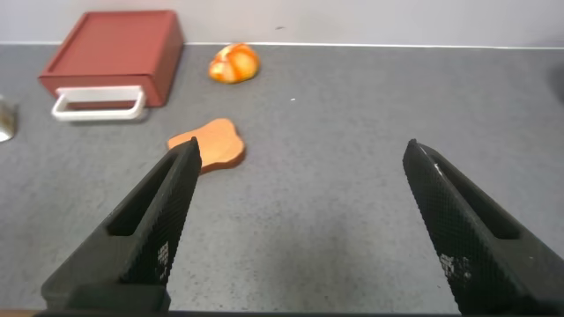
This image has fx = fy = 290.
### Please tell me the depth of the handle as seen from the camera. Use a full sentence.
The handle appears at a camera distance of 19.9 inches.

